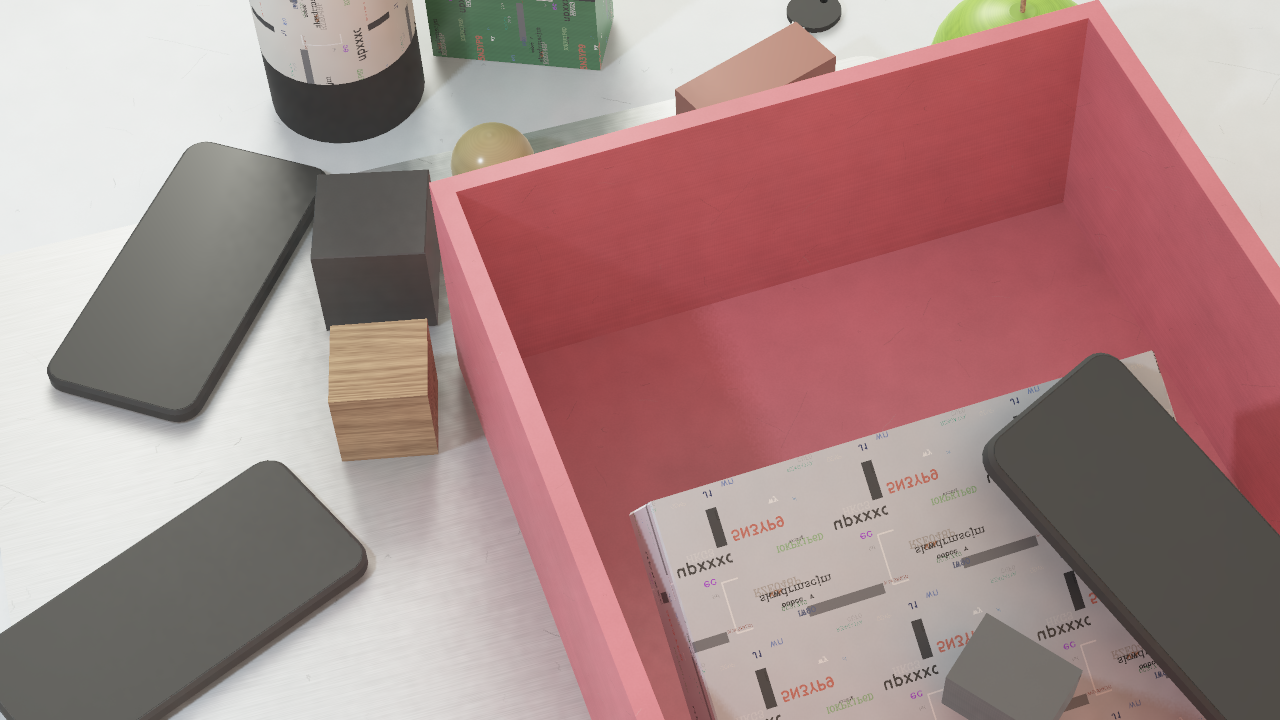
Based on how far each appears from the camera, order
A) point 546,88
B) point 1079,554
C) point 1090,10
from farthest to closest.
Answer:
point 546,88
point 1090,10
point 1079,554

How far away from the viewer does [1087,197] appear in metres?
1.09

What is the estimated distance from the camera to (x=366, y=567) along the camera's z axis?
3.333 feet

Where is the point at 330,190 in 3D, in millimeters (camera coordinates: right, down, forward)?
(-139, -76, 1086)

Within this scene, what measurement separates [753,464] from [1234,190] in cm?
27.6

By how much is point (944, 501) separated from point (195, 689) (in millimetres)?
317

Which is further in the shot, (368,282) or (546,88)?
(546,88)

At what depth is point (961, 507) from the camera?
888 mm

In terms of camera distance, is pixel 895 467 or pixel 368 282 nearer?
pixel 895 467

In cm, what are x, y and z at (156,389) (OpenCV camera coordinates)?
(-21.5, 1.3, 107.4)

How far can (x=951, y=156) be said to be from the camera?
107.5 centimetres

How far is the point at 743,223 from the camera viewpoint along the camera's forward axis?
41.83 inches

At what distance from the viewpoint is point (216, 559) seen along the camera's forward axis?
1.01 meters

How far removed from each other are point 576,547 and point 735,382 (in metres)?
0.21

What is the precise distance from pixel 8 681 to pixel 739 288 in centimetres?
36.1

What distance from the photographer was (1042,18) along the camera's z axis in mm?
1036

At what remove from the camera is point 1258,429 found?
984 millimetres

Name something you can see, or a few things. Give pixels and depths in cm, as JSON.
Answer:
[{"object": "block", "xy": [1008, 677], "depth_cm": 83.9}]
